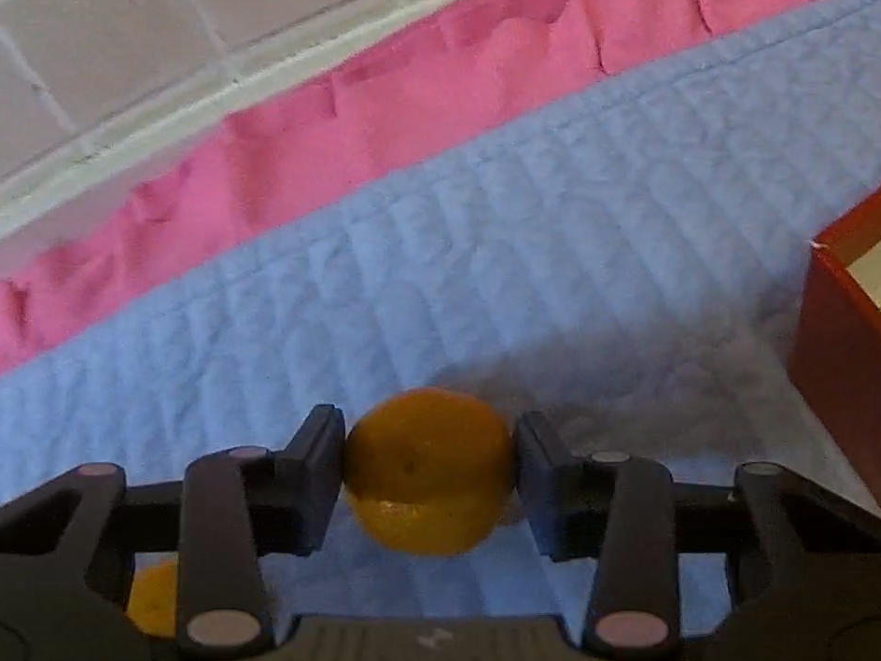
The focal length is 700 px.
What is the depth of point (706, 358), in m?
0.177
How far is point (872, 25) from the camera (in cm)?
22.2
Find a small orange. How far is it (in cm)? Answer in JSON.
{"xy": [430, 461], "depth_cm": 12.5}
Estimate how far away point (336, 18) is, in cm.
27.0
